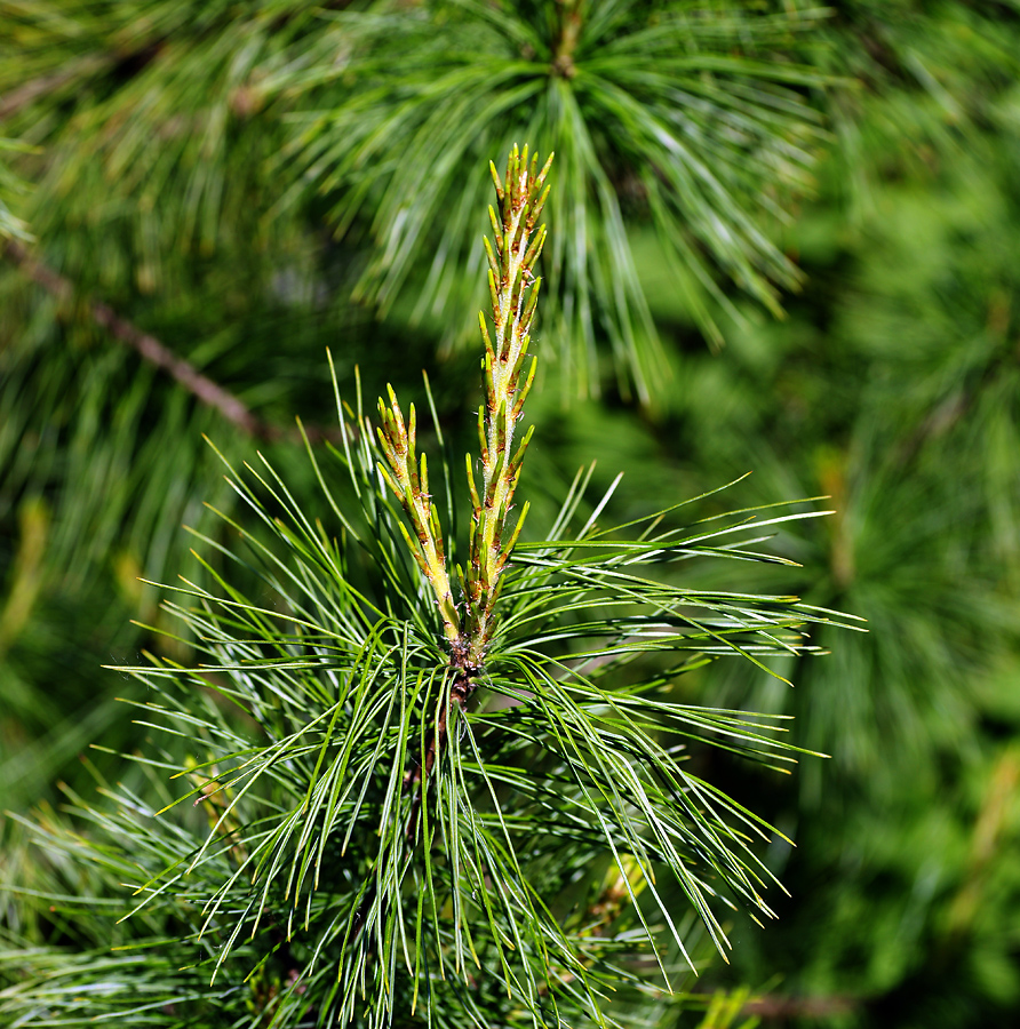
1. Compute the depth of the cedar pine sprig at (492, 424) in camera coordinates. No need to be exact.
around 28 centimetres
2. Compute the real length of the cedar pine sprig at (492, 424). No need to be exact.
around 12 centimetres
